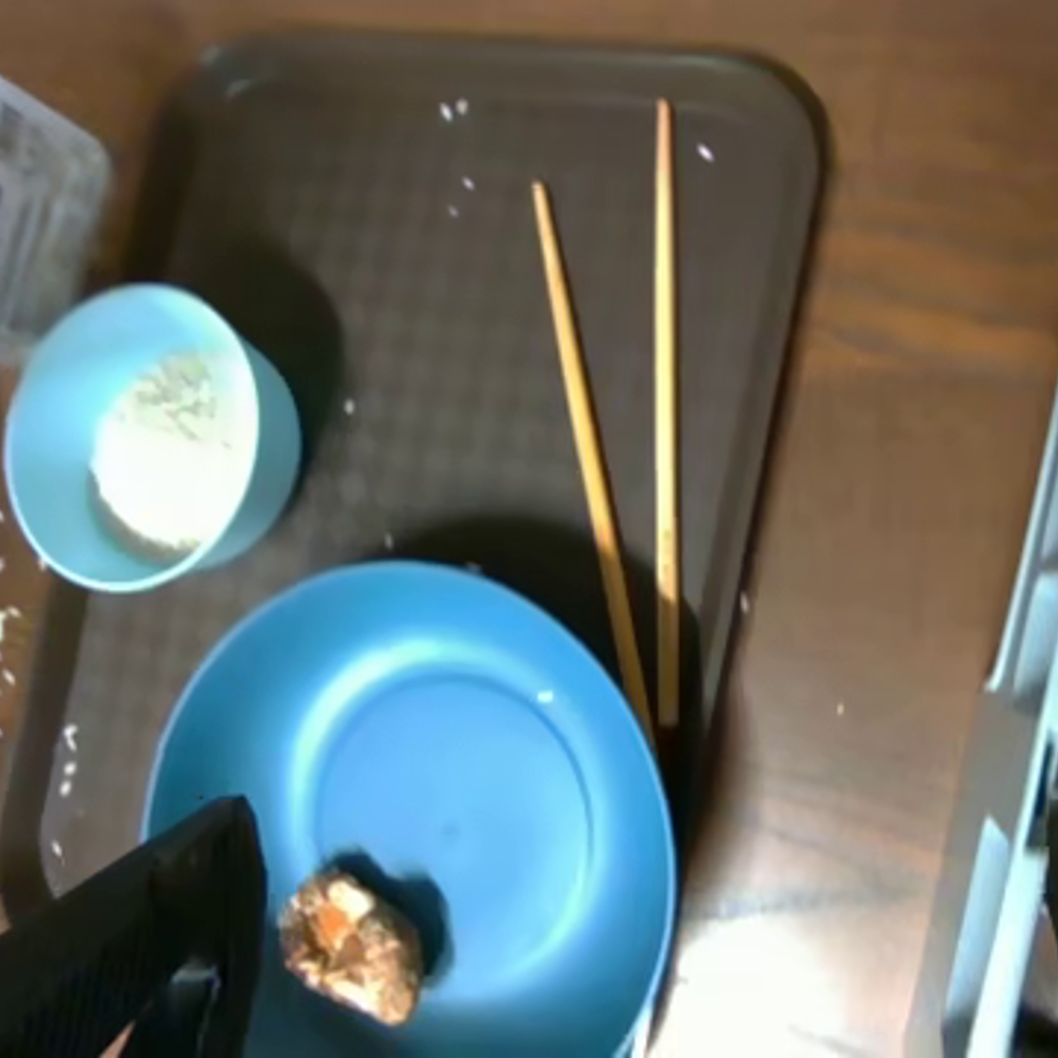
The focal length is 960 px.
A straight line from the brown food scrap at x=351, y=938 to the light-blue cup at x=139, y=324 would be two hundred sixty-one millimetres long.
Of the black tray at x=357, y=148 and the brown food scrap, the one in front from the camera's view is the brown food scrap.
